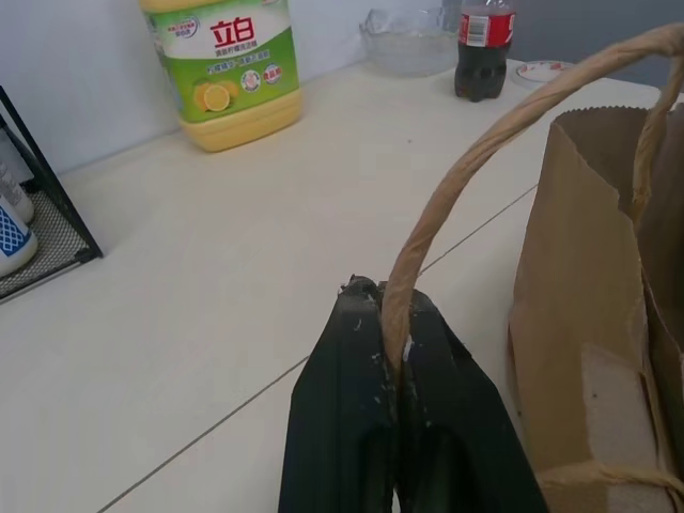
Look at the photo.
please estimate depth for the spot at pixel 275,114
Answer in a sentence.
The estimated depth of the spot at pixel 275,114 from the camera is 47.9 cm.
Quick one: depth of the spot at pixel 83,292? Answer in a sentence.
The distance from the camera to the spot at pixel 83,292 is 31.7 cm.
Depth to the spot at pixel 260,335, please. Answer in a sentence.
Measured from the camera, the spot at pixel 260,335 is 26.8 cm away.
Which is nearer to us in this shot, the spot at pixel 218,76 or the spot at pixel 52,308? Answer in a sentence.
Measured from the camera, the closer of the spot at pixel 218,76 and the spot at pixel 52,308 is the spot at pixel 52,308.
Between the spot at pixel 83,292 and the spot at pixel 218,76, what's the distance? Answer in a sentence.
A string stretched from the spot at pixel 83,292 to the spot at pixel 218,76 would measure 24.4 cm.
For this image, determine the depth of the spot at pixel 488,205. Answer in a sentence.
Looking through the camera, the spot at pixel 488,205 is about 34.8 cm away.
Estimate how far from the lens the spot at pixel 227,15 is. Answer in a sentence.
The photo places the spot at pixel 227,15 at a depth of 39.5 cm.
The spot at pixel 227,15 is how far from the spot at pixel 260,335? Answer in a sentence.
The vector from the spot at pixel 260,335 to the spot at pixel 227,15 has a length of 31.2 cm.
